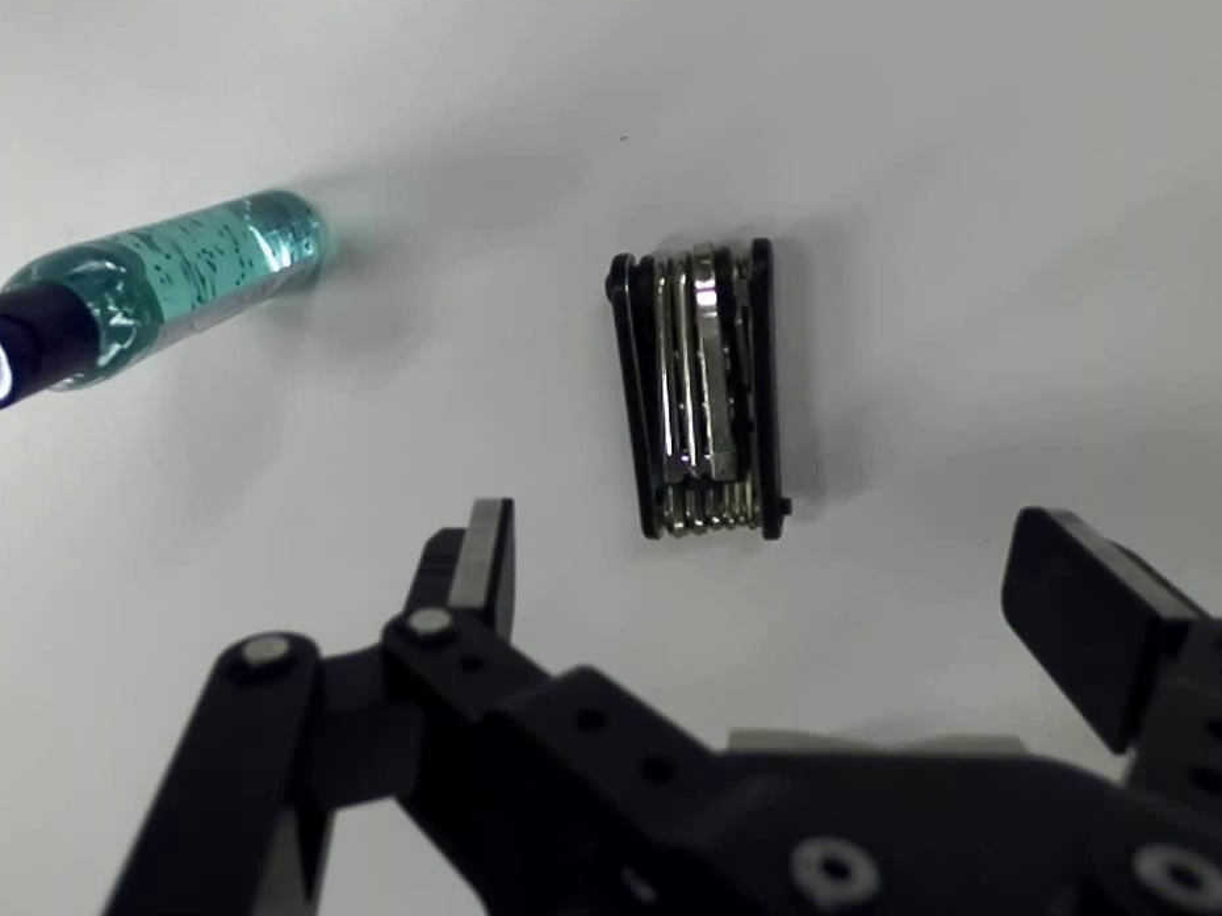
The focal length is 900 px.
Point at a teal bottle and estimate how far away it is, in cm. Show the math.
Position in the image: (158, 287)
Edge pixels: (100, 237), (156, 352)
Size in pixels = sqrt((156 - 100)**2 + (352 - 237)**2) = 128 px
Physical size ~ 3.0 cm
Distance from the camera = focal length * physical size / size in pixels = 900 * 3.0 / 128 = 21.1 cm
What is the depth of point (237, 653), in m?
0.110
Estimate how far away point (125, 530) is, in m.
0.364
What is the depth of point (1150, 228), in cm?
23.3
